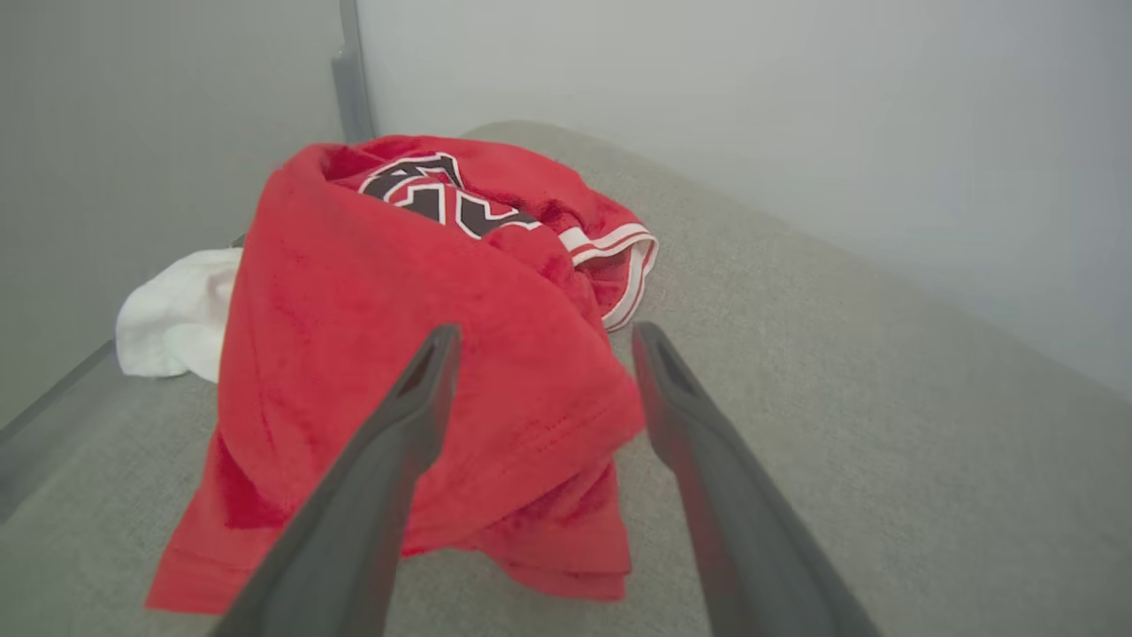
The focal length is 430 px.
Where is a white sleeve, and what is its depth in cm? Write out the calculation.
Location: (172, 319)
Edge pixels: (162, 376), (185, 256)
Size in the image = sqrt((185 - 162)^2 + (376 - 256)^2) = 122 px
True size: about 5.8 cm
Depth = focal length * true size / size in the image = 430 * 5.8 / 122 = 20.4 cm
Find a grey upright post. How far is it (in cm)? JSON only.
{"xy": [349, 79], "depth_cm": 61.8}
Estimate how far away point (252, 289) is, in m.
0.184
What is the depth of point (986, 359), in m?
0.295
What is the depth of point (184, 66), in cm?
41.2
